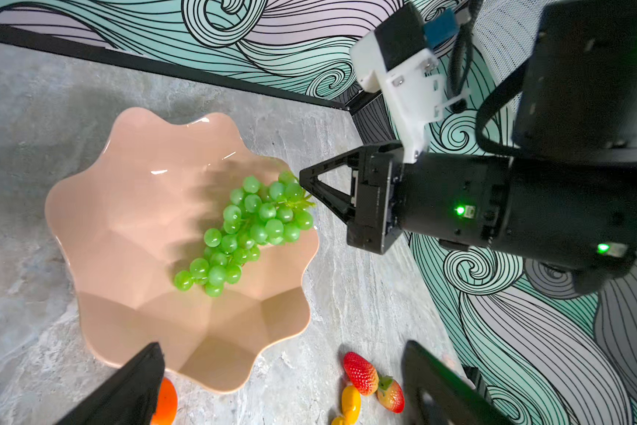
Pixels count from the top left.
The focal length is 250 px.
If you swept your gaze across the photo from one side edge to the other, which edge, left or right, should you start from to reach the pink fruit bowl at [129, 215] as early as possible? Left.
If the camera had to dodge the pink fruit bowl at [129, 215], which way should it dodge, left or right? Right.
